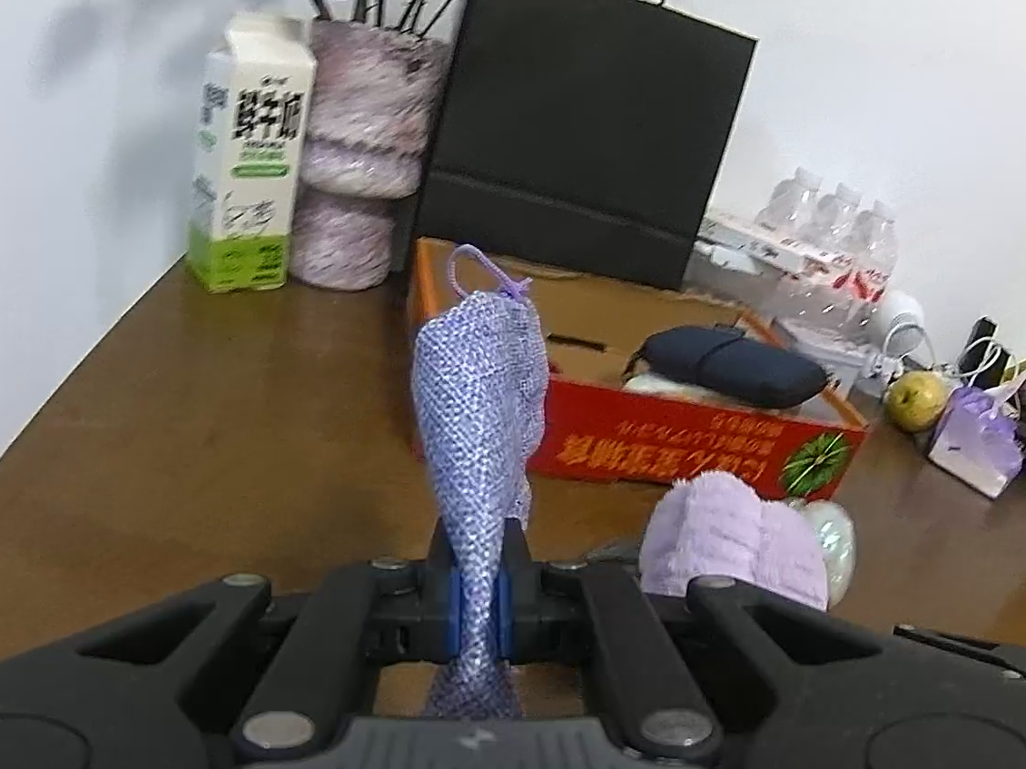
- I'm about to grab the mottled purple-grey vase. How wide is it, in inches?
= 4.1
- Now determine: the lavender woven drawstring pouch or the black paper bag, which is farther from the camera?
= black paper bag
- Of the two, the milk carton and the orange cardboard box, which one is farther back?
= milk carton
- If you measured straight from the milk carton at pixel (262, 73) to the lavender woven drawstring pouch at pixel (479, 363) with a ruler, what would you get, in inches?
= 17.4
